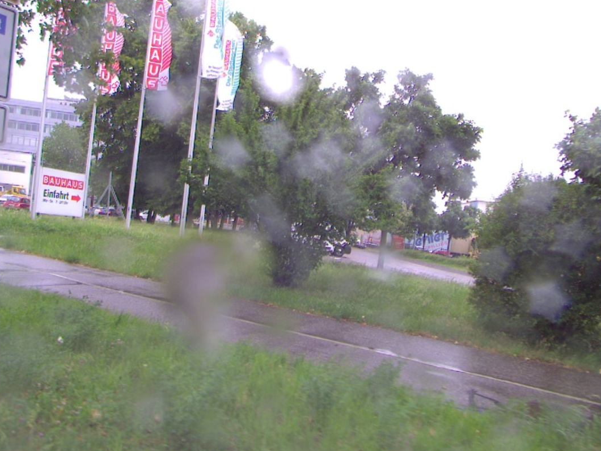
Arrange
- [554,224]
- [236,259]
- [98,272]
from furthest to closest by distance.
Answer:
[236,259]
[98,272]
[554,224]

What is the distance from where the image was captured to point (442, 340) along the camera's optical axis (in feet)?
30.2

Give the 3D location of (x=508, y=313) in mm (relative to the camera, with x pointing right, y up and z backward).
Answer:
(3663, -1486, -9723)

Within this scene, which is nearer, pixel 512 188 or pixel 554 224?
pixel 554 224

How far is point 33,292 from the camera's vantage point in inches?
339

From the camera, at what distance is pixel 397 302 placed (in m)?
12.8

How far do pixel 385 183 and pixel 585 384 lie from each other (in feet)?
19.4

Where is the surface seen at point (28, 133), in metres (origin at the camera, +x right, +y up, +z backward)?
(-3.53, 1.14, -7.38)

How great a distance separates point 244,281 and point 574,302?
25.0ft

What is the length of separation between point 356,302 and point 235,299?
2515 mm

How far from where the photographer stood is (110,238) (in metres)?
18.3

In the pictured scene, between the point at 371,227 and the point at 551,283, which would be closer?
the point at 551,283

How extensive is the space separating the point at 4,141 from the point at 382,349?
18.9 feet

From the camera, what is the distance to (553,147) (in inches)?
388

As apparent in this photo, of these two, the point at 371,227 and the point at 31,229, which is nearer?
the point at 371,227

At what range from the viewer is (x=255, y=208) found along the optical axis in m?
12.6

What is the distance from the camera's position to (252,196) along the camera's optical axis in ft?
38.4

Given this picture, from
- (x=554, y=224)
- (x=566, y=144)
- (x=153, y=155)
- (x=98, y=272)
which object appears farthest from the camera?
(x=153, y=155)

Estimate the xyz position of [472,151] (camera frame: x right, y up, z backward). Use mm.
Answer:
(5890, 2419, -19185)

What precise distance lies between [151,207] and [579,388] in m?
44.5

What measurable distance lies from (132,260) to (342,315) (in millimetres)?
7254

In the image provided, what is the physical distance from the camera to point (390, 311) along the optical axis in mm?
10731

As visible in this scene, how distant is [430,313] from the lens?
1141 cm
